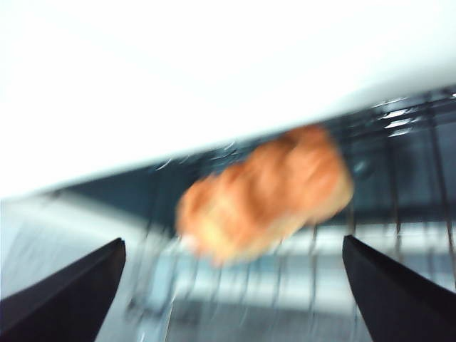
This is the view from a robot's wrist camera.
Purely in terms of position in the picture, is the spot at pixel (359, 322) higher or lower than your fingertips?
lower
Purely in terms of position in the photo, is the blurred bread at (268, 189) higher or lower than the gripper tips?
higher
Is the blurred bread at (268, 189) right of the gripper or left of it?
right
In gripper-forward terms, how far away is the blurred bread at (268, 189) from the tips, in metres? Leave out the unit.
0.041
